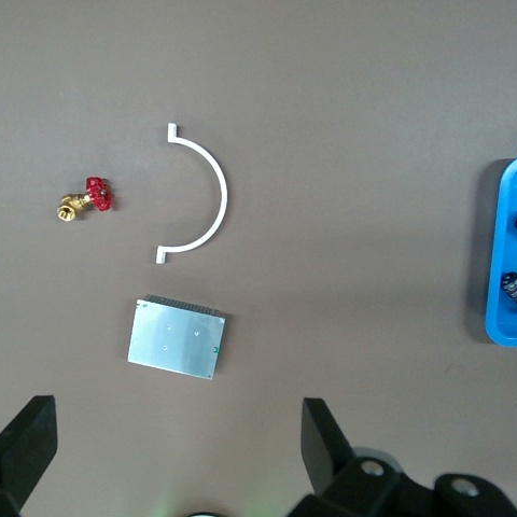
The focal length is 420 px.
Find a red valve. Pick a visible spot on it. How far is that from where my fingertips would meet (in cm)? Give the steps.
Where the fingertips would meet: pixel (178, 420), depth ≈ 16.4 cm
Red valve: pixel (99, 193), depth ≈ 57.9 cm
Forward = object depth − fingertip depth = 57.9 − 16.4 = 41.5 cm
Right of the fingertips ≈ -13.6 cm
Down from the fingertips ≈ -15.9 cm
Distance = √(forward² + right² + down²) = √(41.5² + (-13.6)² + (-15.9)²) = 46.5 cm
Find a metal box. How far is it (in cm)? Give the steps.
Position in the image: (176, 334)
Edge pixels: (132, 326), (219, 346)
Apparent span = √((219 − 132)² + (346 − 326)²) = 89 px
True span ≈ 13.1 cm
Depth = focal length × true span / apparent span = 420 × 13.1 / 89 = 61.8 cm
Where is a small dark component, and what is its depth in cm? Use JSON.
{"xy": [514, 285], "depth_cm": 56.5}
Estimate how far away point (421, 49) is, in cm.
55.0
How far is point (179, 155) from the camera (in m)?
0.60
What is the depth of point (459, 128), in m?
0.56
